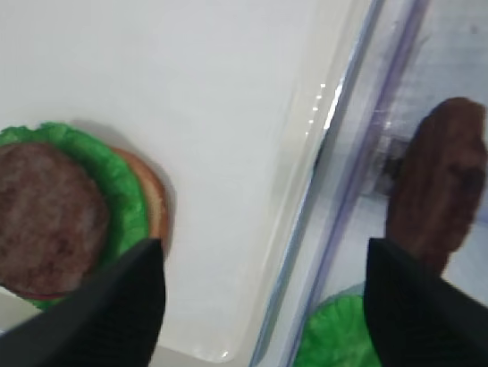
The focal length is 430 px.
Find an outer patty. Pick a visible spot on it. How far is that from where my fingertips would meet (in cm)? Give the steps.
Where the fingertips would meet: pixel (263, 267), depth ~ 12.2 cm
Outer patty: pixel (43, 216), depth ~ 24.8 cm
Ahead = object depth - fingertip depth = 24.8 - 12.2 = 12.6 cm
Right of the fingertips ~ -12.5 cm
Down from the fingertips ~ -0.3 cm
Straight-line distance = sqrt(ahead**2 + right**2 + down**2) = sqrt(12.6**2 + (-12.5)**2 + (-0.3)**2) = 17.8 cm
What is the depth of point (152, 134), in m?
0.276
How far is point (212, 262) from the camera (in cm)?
29.0
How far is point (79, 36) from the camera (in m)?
0.268
